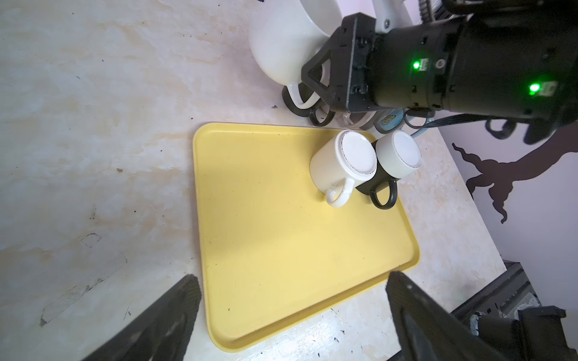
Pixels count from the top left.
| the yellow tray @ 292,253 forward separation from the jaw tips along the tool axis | 6 in |
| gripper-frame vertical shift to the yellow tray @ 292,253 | 6 in down |
